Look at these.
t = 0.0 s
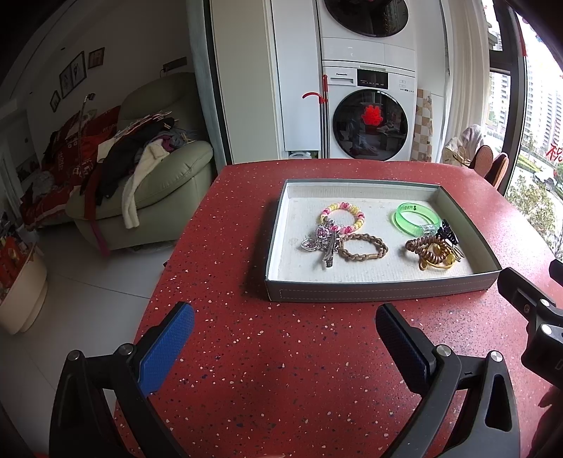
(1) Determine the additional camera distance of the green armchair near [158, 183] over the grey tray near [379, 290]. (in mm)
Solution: About 625mm
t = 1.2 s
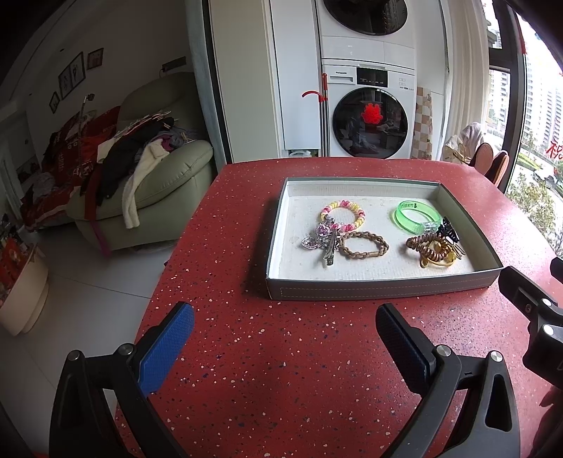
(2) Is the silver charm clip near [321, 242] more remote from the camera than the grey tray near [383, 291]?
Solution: Yes
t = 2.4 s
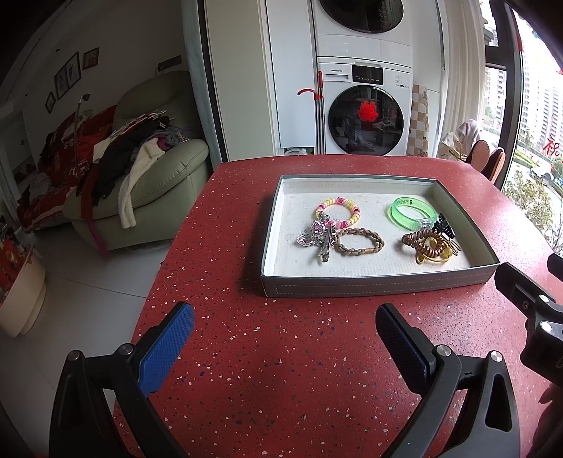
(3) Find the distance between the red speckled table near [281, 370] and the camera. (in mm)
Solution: About 164mm
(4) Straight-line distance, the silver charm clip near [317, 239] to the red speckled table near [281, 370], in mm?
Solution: About 159mm
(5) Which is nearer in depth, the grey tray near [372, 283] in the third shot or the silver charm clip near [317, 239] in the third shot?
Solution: The grey tray
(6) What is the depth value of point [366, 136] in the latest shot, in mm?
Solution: About 1191mm
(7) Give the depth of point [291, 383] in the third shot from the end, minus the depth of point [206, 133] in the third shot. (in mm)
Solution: -879mm
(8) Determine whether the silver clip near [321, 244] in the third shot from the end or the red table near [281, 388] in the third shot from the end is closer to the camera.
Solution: The red table
